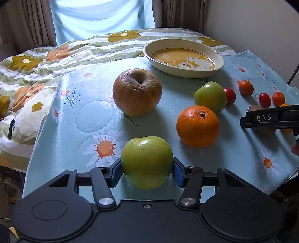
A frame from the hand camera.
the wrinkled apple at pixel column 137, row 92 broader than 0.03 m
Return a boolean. True
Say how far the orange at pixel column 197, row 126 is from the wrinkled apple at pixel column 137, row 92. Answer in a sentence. My estimate is 0.085 m.
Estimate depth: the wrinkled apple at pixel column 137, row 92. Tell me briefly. Maybe 0.173 m.
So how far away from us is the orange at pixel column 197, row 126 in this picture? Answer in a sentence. I'd say 0.157 m.
